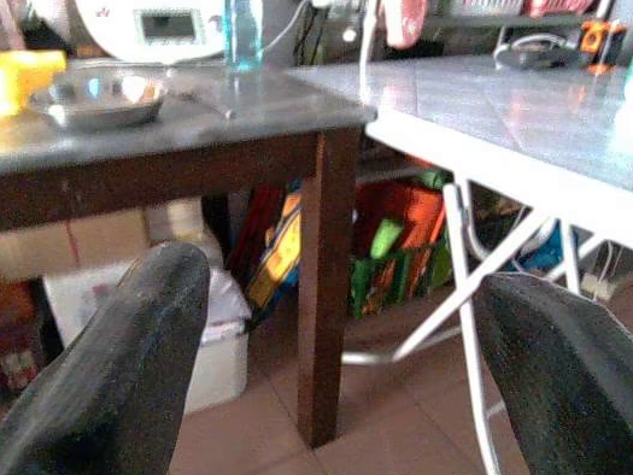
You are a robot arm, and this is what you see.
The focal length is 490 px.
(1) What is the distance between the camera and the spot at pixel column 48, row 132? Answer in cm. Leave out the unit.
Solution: 53.9
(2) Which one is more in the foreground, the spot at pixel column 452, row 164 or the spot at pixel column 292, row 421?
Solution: spot at pixel column 452, row 164
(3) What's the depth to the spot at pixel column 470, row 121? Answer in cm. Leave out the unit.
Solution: 62.1
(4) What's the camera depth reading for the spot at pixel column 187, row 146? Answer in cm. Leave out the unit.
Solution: 55.5
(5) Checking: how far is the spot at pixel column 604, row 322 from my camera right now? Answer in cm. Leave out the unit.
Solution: 7.5
